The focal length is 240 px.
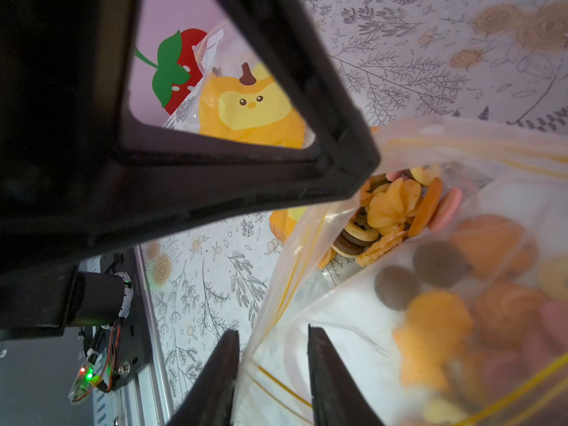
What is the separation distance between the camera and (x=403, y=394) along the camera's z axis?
0.552 feet

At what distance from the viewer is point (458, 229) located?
0.581ft

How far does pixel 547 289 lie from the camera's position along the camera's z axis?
5.86 inches

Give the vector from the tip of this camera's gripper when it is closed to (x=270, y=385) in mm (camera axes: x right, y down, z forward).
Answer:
(-8, 92, 117)

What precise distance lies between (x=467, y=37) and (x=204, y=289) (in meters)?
0.354

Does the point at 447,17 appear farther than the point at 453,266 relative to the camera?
Yes

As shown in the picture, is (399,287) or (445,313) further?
(399,287)

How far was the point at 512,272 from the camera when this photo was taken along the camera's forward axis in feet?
0.515

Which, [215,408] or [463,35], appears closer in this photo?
[215,408]

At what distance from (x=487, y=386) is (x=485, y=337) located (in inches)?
0.93

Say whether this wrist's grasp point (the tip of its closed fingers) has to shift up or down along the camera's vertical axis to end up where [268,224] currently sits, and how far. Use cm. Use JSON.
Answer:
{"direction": "up", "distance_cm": 3.8}

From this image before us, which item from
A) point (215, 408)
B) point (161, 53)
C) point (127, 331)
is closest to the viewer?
point (215, 408)

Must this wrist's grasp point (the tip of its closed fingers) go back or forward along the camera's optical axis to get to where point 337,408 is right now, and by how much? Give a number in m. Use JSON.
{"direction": "back", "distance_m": 0.035}

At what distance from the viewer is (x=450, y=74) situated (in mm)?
220

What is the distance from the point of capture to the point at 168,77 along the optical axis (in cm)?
45.8

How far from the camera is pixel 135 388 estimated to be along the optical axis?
0.925 ft

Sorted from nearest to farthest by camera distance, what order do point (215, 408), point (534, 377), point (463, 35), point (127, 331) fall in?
point (215, 408) < point (534, 377) < point (463, 35) < point (127, 331)

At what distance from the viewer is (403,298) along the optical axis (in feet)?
0.597

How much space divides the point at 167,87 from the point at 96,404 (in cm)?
50.0

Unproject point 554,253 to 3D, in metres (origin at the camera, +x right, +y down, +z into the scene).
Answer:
(0.163, 0.023, 0.154)

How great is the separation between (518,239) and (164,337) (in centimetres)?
34.6

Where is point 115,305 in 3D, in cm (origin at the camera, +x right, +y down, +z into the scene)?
(-21.9, 11.1, 30.0)

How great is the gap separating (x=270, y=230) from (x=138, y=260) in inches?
9.17

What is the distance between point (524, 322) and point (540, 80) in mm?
168

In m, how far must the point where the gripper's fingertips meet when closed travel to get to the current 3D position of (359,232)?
0.118

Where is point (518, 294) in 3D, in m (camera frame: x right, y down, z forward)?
(0.139, 0.045, 0.151)

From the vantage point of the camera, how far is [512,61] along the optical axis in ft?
0.657
